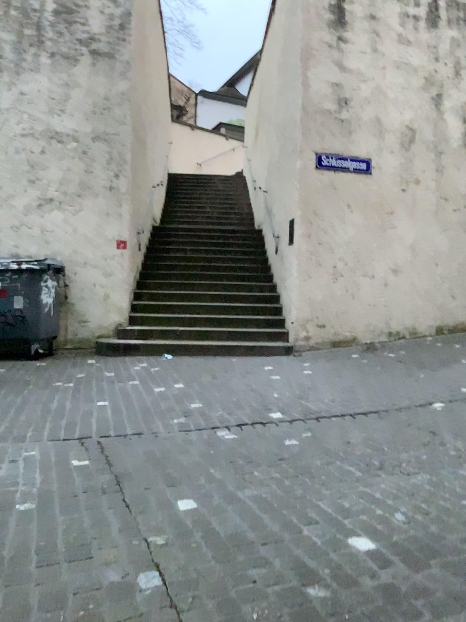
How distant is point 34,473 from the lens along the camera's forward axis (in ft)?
9.59

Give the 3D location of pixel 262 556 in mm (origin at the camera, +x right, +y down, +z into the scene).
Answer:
(117, 976, 2004)

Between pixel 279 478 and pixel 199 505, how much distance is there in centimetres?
60

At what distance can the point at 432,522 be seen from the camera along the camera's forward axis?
7.68 ft

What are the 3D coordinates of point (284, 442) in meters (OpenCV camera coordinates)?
(0.37, 0.98, 3.69)

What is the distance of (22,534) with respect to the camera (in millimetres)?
2152

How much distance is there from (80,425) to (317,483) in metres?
2.02

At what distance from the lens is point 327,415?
14.7 ft

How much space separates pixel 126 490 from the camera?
267 cm

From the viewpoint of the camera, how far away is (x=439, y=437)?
375 centimetres

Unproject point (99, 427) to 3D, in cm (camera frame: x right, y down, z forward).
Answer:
(-101, 94, 395)

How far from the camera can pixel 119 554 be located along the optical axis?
1998 mm

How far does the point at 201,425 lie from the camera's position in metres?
4.12

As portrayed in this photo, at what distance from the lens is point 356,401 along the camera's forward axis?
496 centimetres

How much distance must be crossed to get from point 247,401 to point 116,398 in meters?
1.25

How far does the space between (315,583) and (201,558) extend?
1.44 ft

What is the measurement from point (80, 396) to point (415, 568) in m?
3.67
